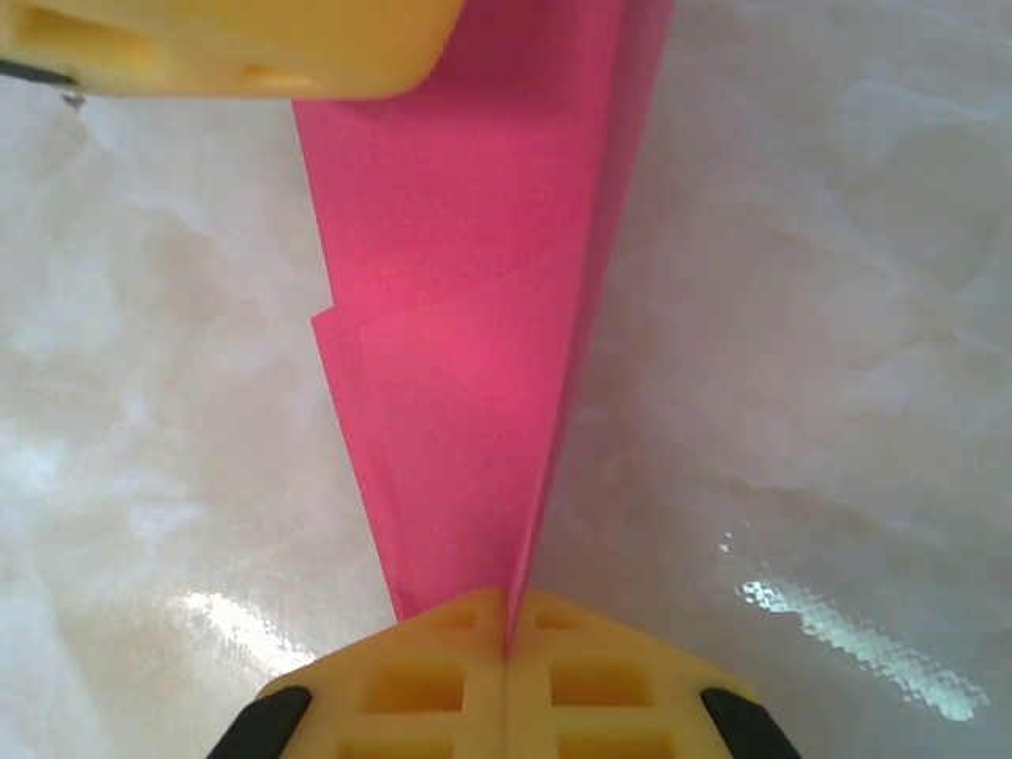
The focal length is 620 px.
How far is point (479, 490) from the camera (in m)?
0.098
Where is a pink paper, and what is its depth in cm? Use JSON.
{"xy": [468, 193], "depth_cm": 10.3}
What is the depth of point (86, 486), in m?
0.111
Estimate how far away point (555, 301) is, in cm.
9.8
